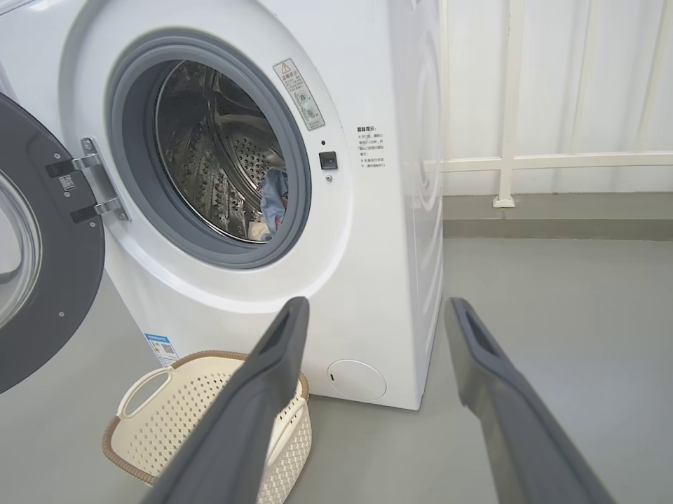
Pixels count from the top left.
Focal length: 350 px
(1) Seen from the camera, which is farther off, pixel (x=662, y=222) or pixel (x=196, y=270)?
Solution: pixel (x=662, y=222)
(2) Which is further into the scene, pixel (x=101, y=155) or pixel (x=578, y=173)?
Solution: pixel (x=578, y=173)
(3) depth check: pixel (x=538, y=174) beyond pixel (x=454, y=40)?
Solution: Yes.
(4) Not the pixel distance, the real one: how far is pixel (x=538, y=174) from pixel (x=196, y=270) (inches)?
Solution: 45.1
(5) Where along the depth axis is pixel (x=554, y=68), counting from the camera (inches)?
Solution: 37.7
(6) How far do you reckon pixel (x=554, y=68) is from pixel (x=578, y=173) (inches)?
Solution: 14.6
